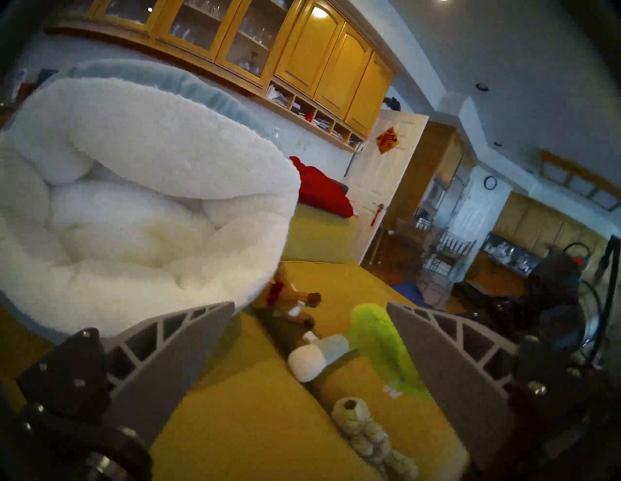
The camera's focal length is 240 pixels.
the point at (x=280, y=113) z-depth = 205 centimeters.
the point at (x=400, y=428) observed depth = 34 centimeters.
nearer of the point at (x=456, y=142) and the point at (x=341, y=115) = The point at (x=341, y=115).
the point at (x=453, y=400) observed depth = 6 centimeters.
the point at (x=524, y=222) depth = 406 centimeters.
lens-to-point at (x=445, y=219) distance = 445 centimeters.
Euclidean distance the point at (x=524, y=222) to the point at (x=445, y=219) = 163 centimeters.
